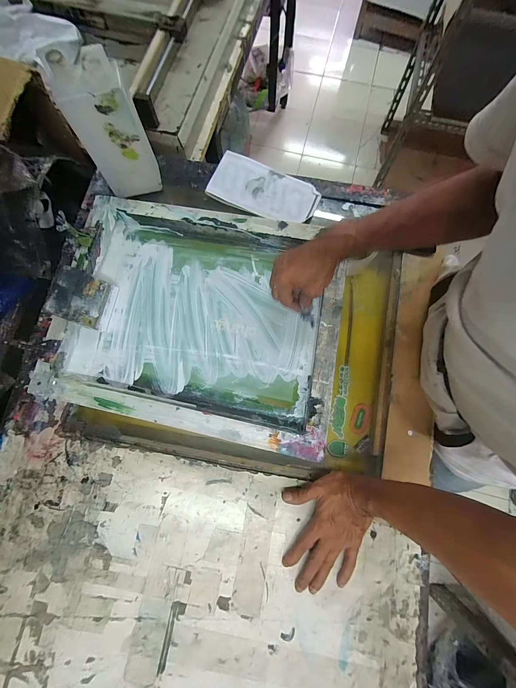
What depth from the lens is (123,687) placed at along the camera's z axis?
399 millimetres

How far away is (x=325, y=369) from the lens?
0.42m

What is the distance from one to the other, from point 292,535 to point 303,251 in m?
0.42

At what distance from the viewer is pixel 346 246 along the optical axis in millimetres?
385

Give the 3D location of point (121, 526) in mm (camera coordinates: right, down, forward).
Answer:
(-212, 282, 442)

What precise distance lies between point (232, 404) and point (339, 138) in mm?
1800

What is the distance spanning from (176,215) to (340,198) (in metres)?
0.33

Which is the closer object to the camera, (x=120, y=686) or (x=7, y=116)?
(x=120, y=686)

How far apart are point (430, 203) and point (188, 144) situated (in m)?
0.56

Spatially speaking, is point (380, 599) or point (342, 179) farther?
point (342, 179)

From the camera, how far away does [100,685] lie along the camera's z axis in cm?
39.9

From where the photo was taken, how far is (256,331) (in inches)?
18.78

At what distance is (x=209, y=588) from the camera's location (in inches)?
16.73

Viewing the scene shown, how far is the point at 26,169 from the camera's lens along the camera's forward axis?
1.822 ft

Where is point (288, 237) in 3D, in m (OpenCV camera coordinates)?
(0.050, -0.178, 0.475)

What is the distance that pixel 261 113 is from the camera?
4.931ft

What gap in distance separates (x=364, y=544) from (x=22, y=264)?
0.85 meters

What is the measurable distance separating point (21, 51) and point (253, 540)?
1016 millimetres

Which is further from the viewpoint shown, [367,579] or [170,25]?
[170,25]

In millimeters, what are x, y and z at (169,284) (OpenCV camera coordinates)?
(-157, -106, 506)

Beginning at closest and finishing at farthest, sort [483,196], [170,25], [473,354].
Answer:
[473,354] → [483,196] → [170,25]

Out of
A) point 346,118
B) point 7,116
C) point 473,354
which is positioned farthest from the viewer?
point 346,118

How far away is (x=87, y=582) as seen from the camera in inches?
16.72
